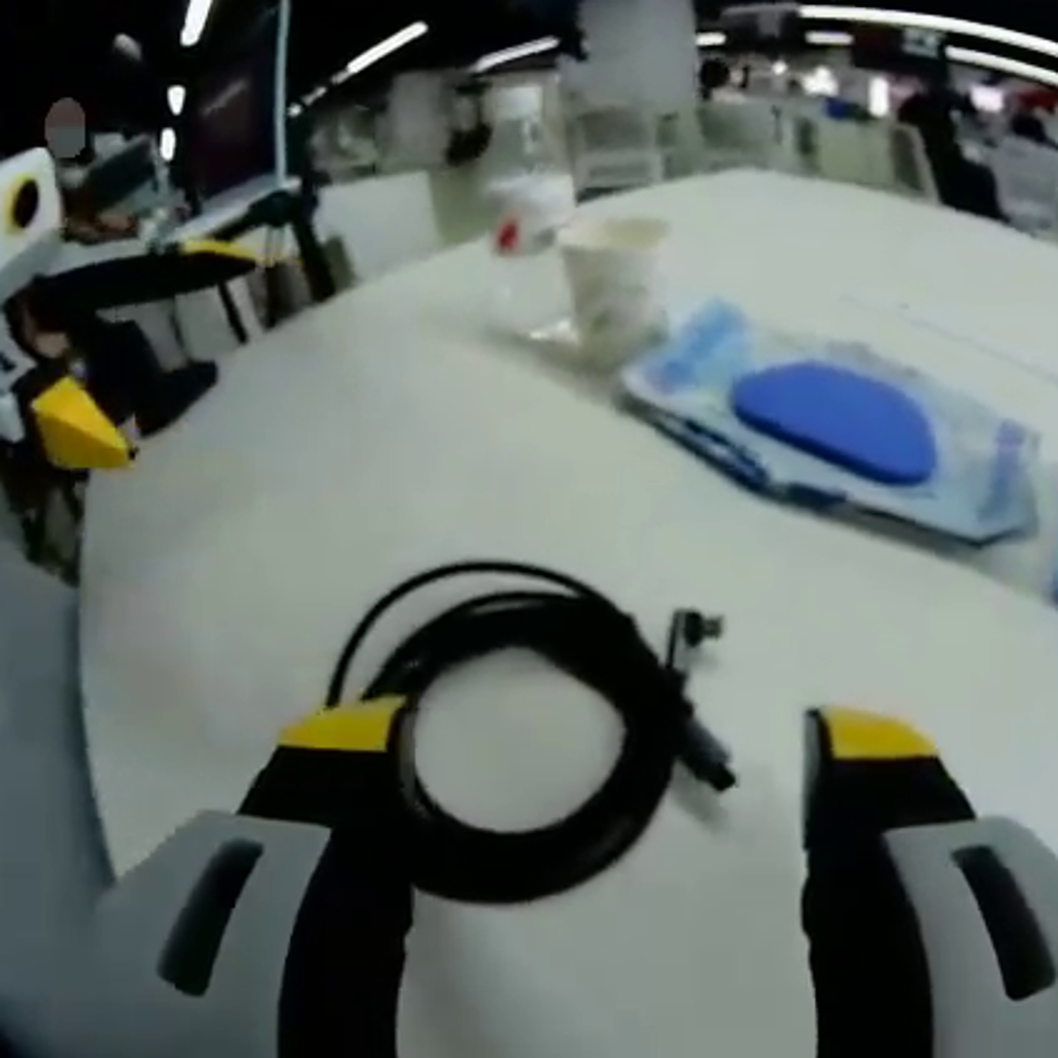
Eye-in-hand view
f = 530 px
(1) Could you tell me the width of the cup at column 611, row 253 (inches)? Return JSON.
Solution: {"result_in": 2.0}
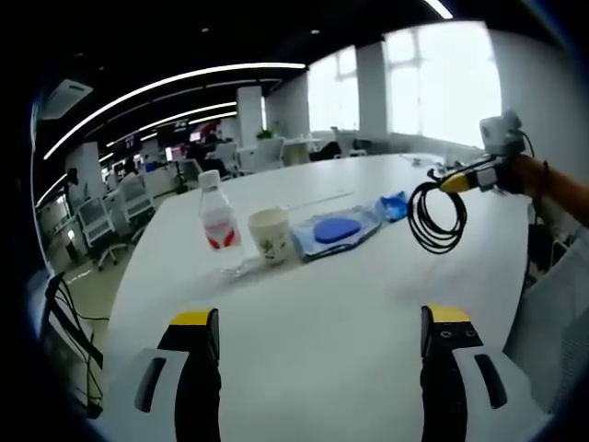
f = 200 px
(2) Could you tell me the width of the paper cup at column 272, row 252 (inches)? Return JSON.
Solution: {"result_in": 2.4}
